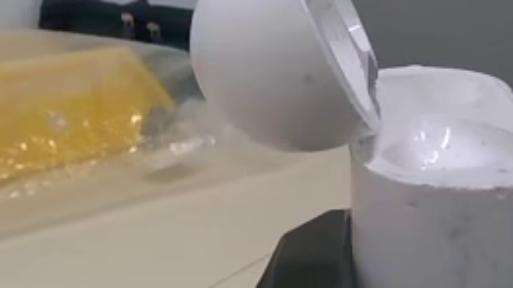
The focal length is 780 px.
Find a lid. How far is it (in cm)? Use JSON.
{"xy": [279, 40], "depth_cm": 7.2}
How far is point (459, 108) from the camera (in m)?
0.080
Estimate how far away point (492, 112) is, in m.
0.080
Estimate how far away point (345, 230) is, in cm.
8.3
